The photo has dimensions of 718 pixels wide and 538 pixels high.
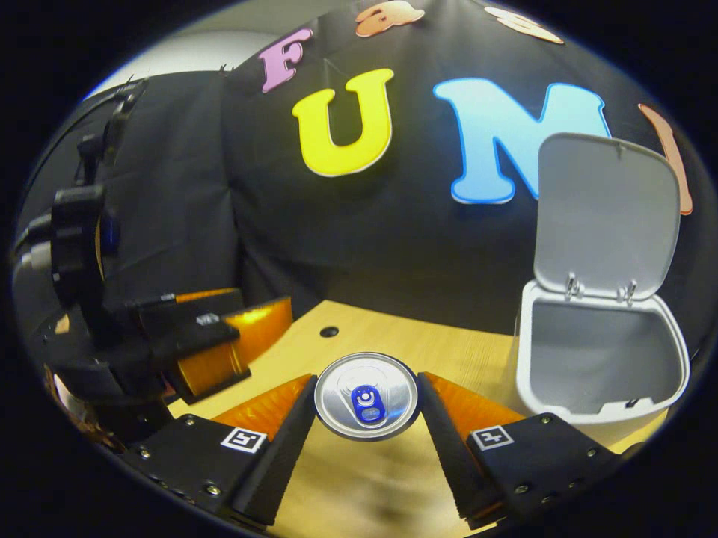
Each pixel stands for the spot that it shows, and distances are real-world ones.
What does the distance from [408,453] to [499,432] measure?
1.141ft

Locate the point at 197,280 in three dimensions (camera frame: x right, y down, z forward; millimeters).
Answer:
(-639, 35, 824)

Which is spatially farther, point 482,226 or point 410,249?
point 410,249

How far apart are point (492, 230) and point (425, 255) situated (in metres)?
0.176

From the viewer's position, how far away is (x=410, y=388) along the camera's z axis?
0.118m

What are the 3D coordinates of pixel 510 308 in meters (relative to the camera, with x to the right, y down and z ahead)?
(0.349, 0.093, 0.483)

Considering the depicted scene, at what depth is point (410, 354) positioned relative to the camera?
550 millimetres

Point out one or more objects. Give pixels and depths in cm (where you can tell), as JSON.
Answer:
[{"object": "garbage bin", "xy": [600, 359]}, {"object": "pop can", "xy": [366, 396], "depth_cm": 11.5}, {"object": "desktop", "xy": [402, 340], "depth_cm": 60.8}]

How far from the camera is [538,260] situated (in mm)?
223

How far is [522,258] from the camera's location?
1.365ft

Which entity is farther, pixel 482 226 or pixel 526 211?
pixel 482 226

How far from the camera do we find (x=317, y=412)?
0.112 meters

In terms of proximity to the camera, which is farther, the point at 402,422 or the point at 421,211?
the point at 421,211

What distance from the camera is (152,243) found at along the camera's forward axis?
0.776 meters

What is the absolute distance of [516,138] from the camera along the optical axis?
0.985 ft

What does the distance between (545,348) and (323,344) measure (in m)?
0.554

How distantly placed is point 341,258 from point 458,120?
52.3 cm

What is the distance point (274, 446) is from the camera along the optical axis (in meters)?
0.064
